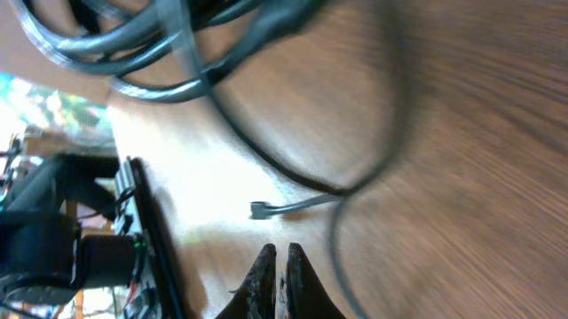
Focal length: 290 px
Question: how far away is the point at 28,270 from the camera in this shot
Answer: 10.2 in

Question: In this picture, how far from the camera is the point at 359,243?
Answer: 8.1 in

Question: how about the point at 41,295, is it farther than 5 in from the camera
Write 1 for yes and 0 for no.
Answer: 1

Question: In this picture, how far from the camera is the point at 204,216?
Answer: 13.4 in

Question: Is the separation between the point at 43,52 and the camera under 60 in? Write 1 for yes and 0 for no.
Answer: 1

